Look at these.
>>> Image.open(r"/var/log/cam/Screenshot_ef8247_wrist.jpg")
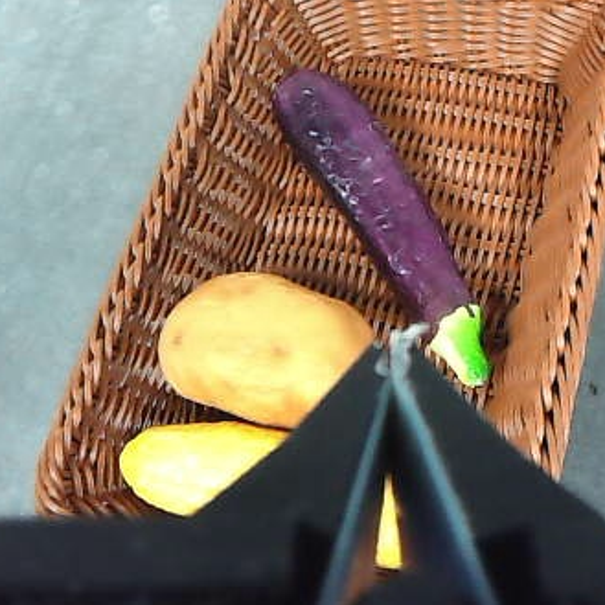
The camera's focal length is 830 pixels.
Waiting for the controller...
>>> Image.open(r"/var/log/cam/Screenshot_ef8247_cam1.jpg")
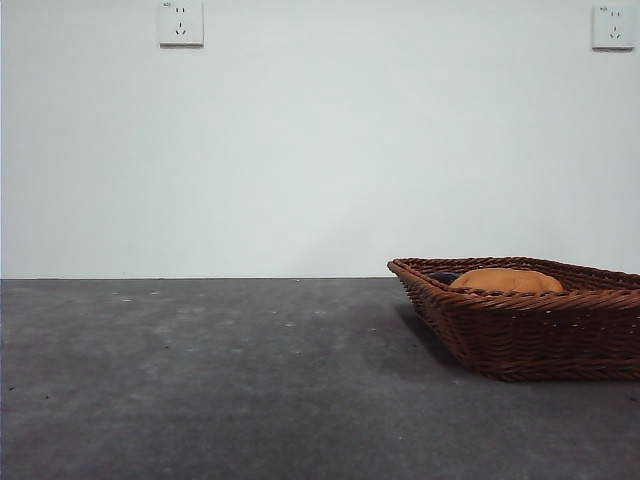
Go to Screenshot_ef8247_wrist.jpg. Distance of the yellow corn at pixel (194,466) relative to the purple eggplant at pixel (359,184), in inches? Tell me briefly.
About 5.2 inches apart.

